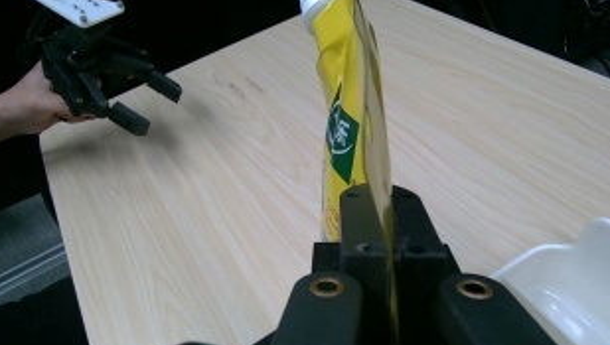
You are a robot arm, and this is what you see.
What depth would a depth sensor at the camera report for the tray in m? Roughly is fine.

0.27

How far back from the lens is the spot at 10,202 in m? Roughly is fine.

1.35

